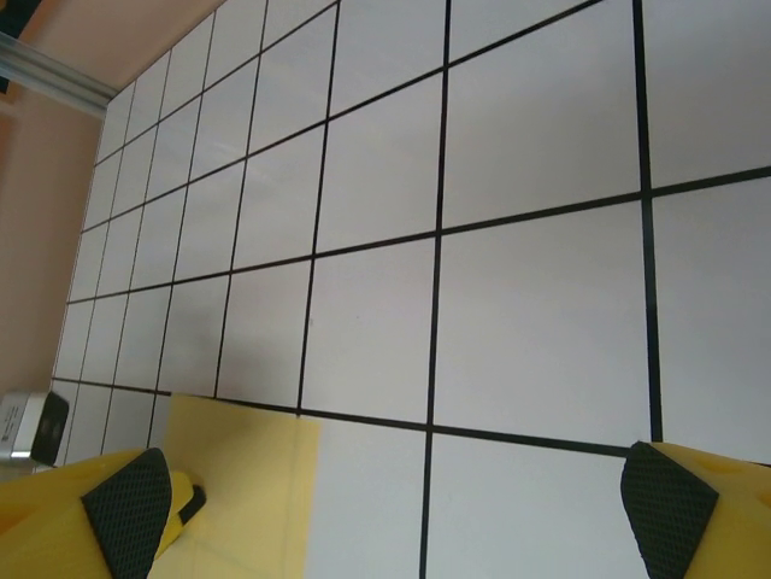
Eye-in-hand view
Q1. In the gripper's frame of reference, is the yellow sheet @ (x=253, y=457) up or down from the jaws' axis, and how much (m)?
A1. Down by 0.166 m

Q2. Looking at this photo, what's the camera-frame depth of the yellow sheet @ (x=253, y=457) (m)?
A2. 0.317 m

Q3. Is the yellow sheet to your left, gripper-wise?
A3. Yes

